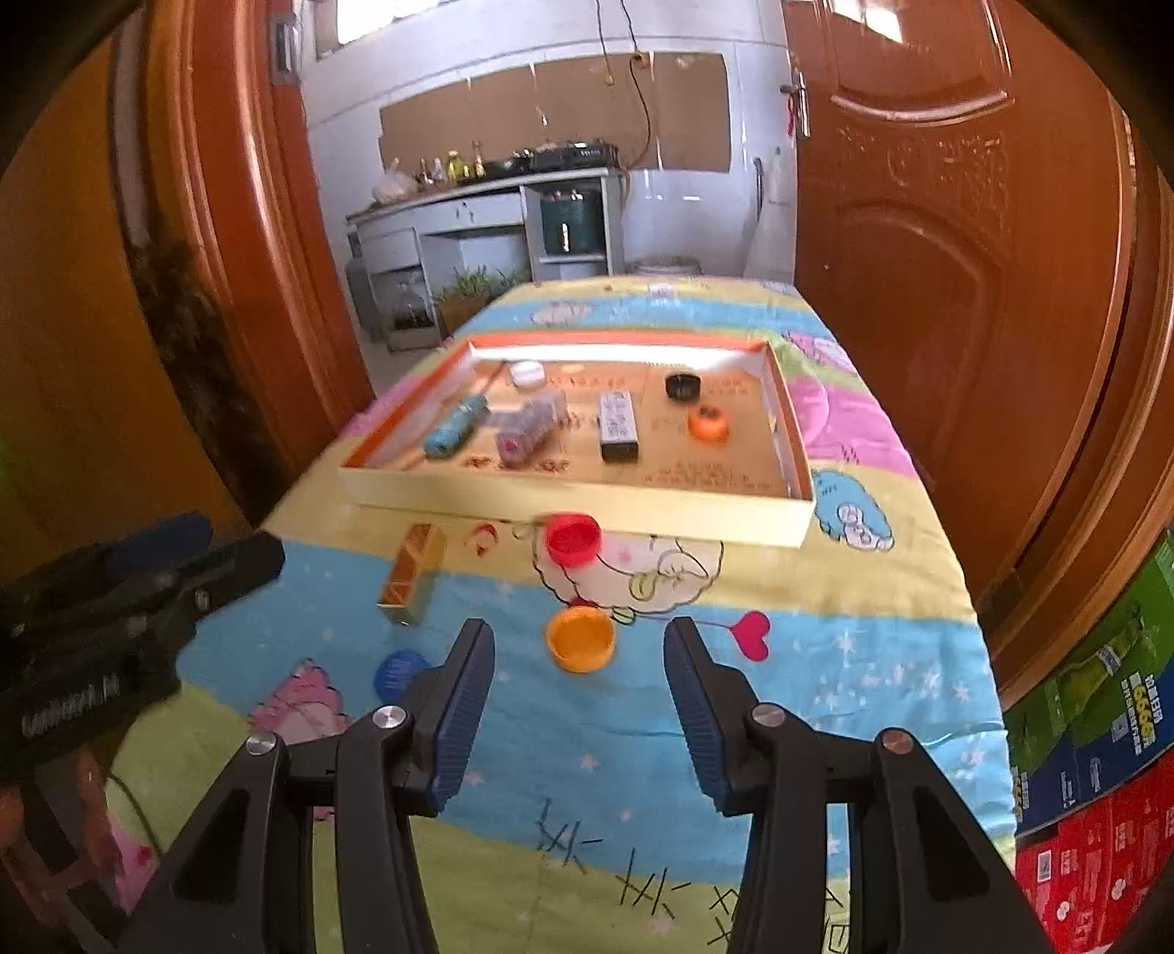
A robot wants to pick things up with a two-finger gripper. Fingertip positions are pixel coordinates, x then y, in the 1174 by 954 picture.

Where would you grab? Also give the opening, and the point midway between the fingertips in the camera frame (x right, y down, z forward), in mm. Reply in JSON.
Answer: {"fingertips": [[373, 578], [464, 569]], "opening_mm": 58, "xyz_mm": [-93, 35, 240]}

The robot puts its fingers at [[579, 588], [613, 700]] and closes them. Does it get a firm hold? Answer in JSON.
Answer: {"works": true}

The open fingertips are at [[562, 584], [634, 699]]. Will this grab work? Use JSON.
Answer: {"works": true}

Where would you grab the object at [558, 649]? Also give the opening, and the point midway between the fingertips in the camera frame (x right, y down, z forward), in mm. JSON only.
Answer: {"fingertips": [[527, 652], [638, 632]], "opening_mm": 53, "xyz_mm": [0, 60, 202]}

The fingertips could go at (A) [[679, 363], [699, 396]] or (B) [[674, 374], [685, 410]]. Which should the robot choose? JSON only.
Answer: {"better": "B", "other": "blocked"}

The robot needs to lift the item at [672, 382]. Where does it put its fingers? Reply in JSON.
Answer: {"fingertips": [[653, 390], [712, 393]]}

